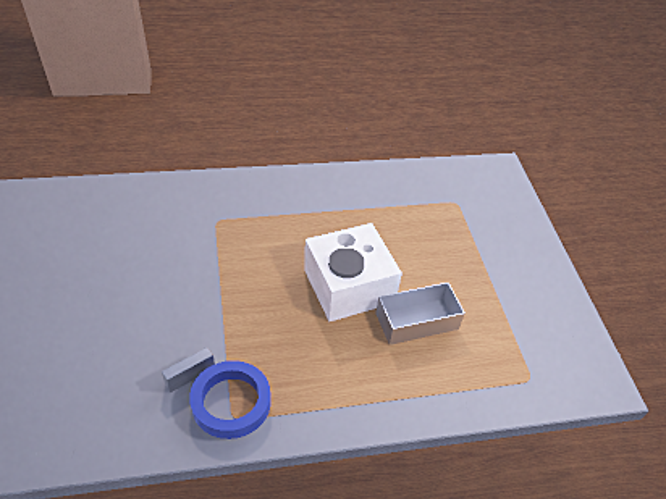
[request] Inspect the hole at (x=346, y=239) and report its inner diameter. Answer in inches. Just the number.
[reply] 1.1
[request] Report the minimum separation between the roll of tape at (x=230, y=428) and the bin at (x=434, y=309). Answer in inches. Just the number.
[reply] 7.6
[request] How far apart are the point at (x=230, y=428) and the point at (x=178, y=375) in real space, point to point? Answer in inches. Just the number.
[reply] 4.2
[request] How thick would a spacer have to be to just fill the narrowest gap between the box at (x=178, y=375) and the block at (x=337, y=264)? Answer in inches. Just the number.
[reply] 7.3
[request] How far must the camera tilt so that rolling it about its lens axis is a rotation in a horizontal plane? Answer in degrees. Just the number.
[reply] 43
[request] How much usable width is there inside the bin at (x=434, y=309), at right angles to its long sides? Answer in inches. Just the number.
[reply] 2.3
